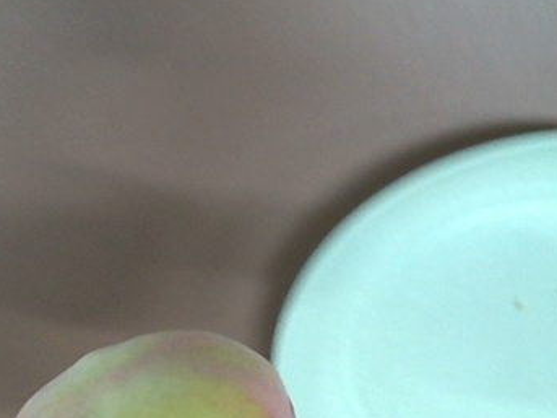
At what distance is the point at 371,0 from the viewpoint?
0.243 metres

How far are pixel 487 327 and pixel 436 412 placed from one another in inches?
1.96

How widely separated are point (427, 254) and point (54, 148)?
0.166 meters

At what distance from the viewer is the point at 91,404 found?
11.9 centimetres

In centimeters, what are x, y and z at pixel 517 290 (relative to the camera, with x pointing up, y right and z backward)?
(-3.5, 10.0, -27.4)

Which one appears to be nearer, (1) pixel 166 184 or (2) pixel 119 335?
(1) pixel 166 184

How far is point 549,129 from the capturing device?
0.839ft

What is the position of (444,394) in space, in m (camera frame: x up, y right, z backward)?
(-0.086, 0.076, -0.295)

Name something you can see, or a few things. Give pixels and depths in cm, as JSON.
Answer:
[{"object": "plate", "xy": [528, 353], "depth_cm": 28.5}]

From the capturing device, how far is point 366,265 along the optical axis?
0.884 feet

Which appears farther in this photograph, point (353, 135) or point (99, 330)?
point (99, 330)

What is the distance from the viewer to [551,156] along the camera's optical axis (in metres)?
0.247

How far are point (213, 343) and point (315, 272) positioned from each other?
0.125 m

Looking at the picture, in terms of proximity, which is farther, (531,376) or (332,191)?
(531,376)

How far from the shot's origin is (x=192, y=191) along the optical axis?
27.2 cm

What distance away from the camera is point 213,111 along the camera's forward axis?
10.24 inches

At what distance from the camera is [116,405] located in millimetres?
118

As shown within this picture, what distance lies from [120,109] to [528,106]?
0.160 metres
